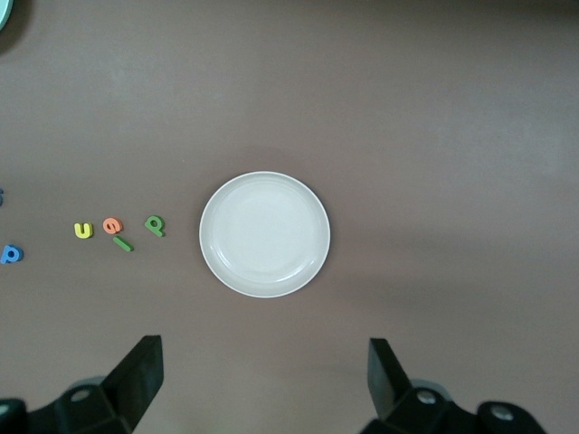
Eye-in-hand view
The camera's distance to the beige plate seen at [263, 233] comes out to 551 mm.
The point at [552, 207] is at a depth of 544 mm.
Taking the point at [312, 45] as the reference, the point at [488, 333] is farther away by 85 mm.
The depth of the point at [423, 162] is 531 mm.
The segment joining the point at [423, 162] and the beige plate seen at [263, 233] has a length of 269 mm.
